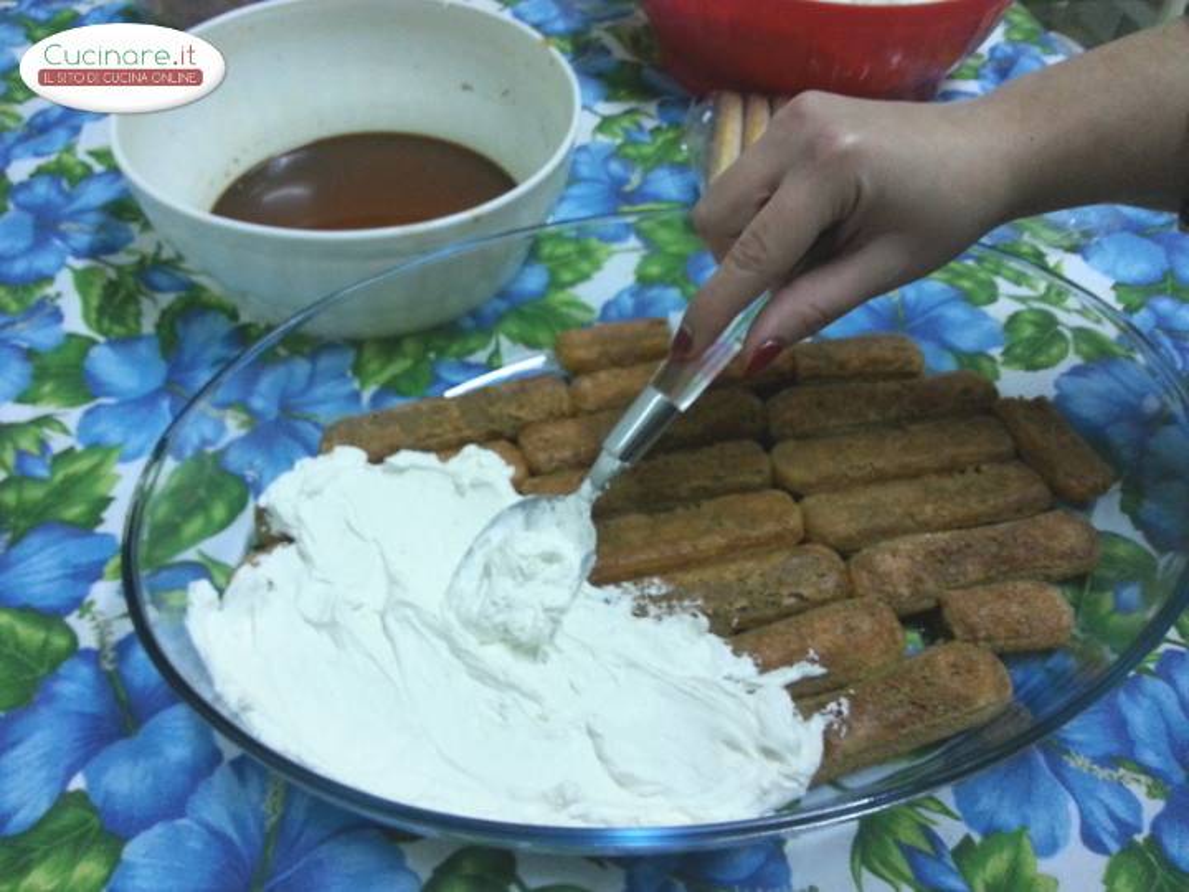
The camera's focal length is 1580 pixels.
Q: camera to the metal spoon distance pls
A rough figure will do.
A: 20 in.
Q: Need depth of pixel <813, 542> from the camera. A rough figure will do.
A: 21 in.
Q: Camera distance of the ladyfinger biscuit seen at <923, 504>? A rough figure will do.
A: 21 in.
